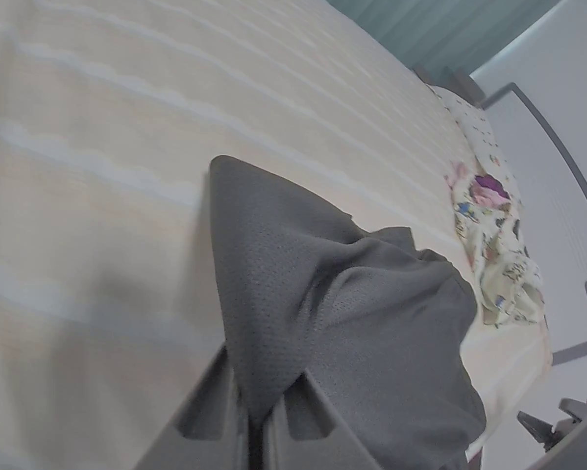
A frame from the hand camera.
Question: delta depth the surface at (390, 97) vs the surface at (68, 163) in mm? A rough figure will do. Answer in a sentence.
Answer: My estimate is 439 mm.

Question: Range to the surface at (80, 174) in mm? A rough figure will do. Answer in a sentence.
Answer: It's roughly 101 mm from the lens.

Question: Tell me how far into the scene the surface at (140, 372) sits, measured from the camera. (Unit: mm) A rough figure will do. Tell me briefly.
Answer: Estimated at 92 mm.

Question: How far is the surface at (237, 42) from the surface at (396, 121) in mm? A rough figure will do. Tell me briefly.
Answer: Looks like 350 mm.

Question: Report the depth value at the surface at (187, 129). (Unit: mm) A rough figure will do. Tell me briefly.
Answer: Approximately 154 mm.

Question: Is it the surface at (237, 42) or the surface at (396, 121) that's closer to the camera? Answer in a sentence.
Answer: The surface at (237, 42) is closest.

Question: Could you work out the distance between the surface at (390, 97) and the surface at (187, 129) in mm? A rough figure will do. Tell me briefly.
Answer: Around 548 mm, point to point.

